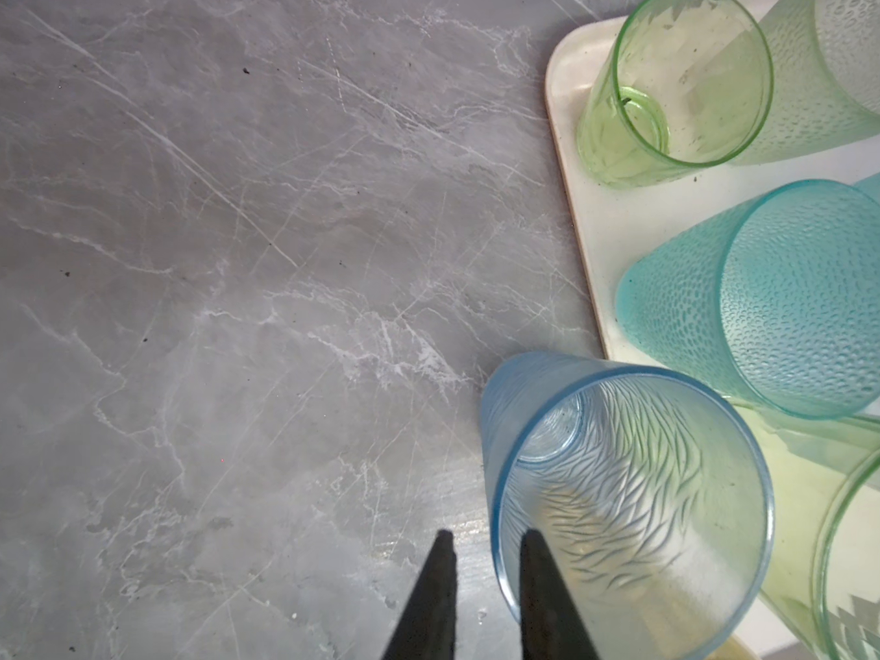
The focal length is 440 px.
Operator: Would shifting the gripper to the left, as the camera sees it, shrink its sideways misalignment with the frosted cup located at (624,465)?
Robot: no
Operator: Judging by the camera image, is 'the gripper is not to the left of the frosted cup located at (624,465)' true or false?
Robot: false
